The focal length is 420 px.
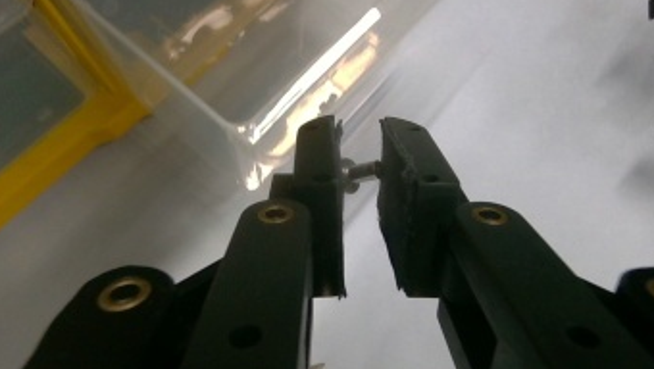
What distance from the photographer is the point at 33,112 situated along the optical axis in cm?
17.7

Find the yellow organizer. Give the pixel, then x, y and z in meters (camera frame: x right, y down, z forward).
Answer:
(43,145), at (-0.128, -0.018, 0.190)

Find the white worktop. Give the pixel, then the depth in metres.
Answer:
[543, 85], 0.253 metres

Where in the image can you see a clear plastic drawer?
(312, 47)

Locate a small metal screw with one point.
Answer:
(362,168)

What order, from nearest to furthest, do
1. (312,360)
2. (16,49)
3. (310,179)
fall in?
(310,179), (16,49), (312,360)

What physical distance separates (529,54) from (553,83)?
2.3 cm

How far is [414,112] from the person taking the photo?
0.784ft

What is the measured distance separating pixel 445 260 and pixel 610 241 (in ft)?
0.626

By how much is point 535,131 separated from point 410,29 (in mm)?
97

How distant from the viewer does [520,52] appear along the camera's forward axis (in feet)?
0.850

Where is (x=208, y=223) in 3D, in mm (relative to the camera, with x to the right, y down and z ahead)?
(-59, 20, 210)

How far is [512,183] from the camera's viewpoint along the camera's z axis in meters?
0.231

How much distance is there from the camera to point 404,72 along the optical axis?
9.72 inches

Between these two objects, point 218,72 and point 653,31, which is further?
point 653,31

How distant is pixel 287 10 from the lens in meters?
0.253

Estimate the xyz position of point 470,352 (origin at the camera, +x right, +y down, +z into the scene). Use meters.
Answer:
(0.027, 0.031, 0.076)

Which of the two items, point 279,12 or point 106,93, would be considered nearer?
point 106,93

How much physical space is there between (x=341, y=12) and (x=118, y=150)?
15.1 centimetres

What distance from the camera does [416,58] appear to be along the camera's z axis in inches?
9.86

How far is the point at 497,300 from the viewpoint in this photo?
6.3 centimetres
